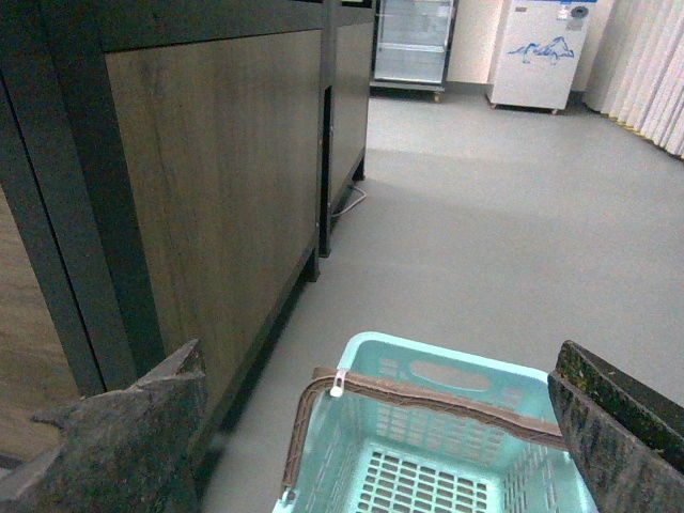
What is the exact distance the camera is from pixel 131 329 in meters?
0.336

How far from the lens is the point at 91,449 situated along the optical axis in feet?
0.209

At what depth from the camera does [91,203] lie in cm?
27.6

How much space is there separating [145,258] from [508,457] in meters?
0.548

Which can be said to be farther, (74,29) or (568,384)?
(74,29)

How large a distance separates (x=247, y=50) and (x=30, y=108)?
1.056 feet

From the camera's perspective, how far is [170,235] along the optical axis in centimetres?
38.6

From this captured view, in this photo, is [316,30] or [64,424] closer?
[64,424]

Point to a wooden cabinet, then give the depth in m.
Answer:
[214,182], 0.466 m

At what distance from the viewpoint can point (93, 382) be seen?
0.369m

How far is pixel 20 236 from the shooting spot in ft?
0.992

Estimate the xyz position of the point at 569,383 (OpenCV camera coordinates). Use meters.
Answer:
(0.050, 0.026, 0.093)

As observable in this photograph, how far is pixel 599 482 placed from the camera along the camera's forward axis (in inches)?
3.30

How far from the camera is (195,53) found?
1.269 ft

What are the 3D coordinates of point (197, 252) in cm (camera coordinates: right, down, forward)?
(-15.1, -1.0, 44.5)

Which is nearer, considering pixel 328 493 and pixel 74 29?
pixel 74 29

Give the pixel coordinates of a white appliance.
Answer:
[539,53]

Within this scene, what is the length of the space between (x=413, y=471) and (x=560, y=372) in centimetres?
61.0

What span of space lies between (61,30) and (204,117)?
19.3 cm

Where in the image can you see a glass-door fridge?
(413, 42)
